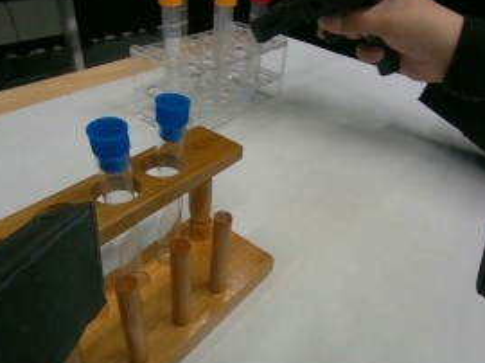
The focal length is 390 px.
(1) Suppose two grippers wait at opposite side edges of the image. Which one, left or right, has the shorter reach to the blue cap located at 106,128?
Solution: left
(2) Would turning the camera to the right make the blue cap located at 106,128 drift toward the edge of the frame?
Solution: yes
